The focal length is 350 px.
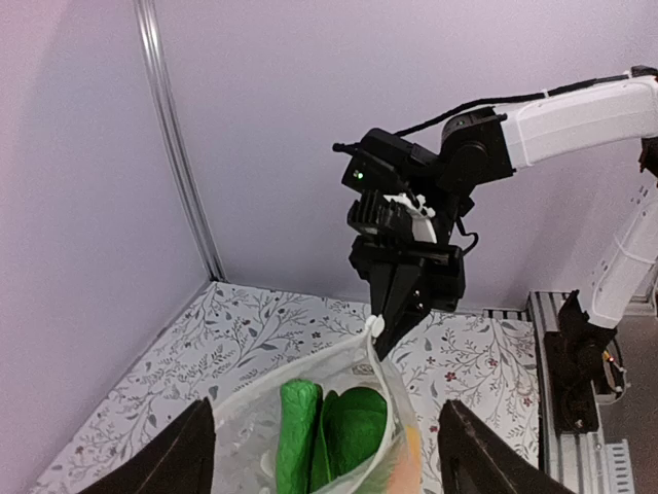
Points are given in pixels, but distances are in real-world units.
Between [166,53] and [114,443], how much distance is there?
74.1 centimetres

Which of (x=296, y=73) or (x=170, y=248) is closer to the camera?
(x=296, y=73)

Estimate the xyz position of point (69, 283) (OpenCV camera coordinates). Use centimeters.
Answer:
(-43.5, 7.0, 48.4)

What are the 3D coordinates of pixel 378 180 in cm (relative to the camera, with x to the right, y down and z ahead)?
(5.2, -6.1, 34.0)

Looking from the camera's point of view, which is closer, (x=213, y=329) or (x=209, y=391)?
(x=209, y=391)

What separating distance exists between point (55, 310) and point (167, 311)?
277mm

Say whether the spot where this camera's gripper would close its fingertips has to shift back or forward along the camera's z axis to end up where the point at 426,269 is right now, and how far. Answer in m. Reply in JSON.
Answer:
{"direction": "forward", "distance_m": 0.194}

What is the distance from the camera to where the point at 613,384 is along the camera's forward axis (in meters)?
0.392

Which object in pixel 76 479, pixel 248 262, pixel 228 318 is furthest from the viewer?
pixel 248 262

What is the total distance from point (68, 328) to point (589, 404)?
836mm

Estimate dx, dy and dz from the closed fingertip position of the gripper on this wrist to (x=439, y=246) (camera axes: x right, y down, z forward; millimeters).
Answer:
(95, -48, 190)

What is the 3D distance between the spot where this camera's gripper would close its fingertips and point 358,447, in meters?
0.184

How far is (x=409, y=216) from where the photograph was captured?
0.255 meters

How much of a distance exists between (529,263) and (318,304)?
426mm

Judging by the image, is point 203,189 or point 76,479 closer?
point 76,479

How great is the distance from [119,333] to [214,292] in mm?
244

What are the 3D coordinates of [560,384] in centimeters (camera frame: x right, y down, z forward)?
(35.1, 21.2, 41.5)

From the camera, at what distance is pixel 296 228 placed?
2.377ft

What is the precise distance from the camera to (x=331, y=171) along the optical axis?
0.633 m

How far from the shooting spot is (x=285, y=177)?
67.1 centimetres

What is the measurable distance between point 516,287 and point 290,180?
0.498 m

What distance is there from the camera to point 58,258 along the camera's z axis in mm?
462

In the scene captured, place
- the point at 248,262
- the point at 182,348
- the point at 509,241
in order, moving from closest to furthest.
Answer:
the point at 509,241
the point at 182,348
the point at 248,262

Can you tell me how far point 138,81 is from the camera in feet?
1.927

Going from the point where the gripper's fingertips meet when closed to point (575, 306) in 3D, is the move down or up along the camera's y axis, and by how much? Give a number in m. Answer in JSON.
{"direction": "down", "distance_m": 0.033}

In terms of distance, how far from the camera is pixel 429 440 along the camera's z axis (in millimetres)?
410

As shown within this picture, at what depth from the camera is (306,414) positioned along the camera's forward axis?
0.250m
